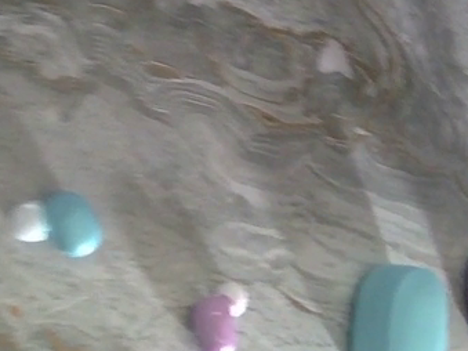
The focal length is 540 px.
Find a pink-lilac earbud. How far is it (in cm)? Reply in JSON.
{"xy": [216, 311], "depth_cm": 19.8}
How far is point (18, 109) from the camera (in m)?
0.175
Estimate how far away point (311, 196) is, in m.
0.241
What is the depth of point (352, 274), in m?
0.250
